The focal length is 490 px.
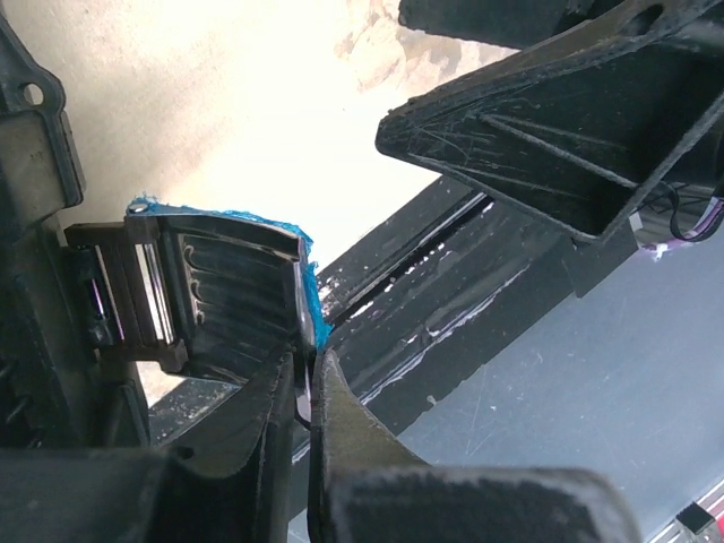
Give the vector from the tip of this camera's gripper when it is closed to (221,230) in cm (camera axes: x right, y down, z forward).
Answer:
(-2.6, -3.8, -0.1)

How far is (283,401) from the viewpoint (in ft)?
0.324

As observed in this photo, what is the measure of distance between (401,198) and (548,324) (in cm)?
17.5

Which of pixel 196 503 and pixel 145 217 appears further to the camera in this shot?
pixel 145 217

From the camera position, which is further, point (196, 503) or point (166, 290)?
point (166, 290)

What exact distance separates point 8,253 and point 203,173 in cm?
15.5

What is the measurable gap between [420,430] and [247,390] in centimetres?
31.5

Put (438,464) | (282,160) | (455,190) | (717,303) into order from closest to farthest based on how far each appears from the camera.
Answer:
(282,160), (455,190), (438,464), (717,303)

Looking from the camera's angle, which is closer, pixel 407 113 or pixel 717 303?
pixel 407 113

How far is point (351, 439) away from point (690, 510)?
0.717m

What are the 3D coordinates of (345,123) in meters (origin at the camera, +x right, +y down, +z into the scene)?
(-0.010, -0.088, 0.290)

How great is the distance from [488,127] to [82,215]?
0.699 ft

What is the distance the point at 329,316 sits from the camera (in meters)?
0.331

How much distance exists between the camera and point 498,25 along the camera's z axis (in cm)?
21.8

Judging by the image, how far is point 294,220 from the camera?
0.298 metres

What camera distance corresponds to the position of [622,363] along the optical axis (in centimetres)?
45.8

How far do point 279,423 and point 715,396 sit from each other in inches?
23.84

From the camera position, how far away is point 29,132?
12.8 cm

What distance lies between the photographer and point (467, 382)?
0.392 m

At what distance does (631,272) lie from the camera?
0.420 m

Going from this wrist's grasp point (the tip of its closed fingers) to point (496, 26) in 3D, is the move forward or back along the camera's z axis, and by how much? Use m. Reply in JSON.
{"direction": "forward", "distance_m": 0.071}

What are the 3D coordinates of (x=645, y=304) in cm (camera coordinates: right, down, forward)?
(24.9, 2.9, 44.1)

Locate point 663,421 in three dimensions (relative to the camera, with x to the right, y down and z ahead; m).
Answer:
(0.311, 0.155, 0.517)

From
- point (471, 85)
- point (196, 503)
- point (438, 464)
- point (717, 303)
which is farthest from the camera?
point (717, 303)

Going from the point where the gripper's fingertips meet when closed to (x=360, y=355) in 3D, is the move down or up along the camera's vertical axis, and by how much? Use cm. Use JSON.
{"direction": "down", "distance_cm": 3.4}

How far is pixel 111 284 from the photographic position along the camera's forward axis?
0.547ft

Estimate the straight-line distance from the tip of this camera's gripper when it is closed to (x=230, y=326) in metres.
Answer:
0.029
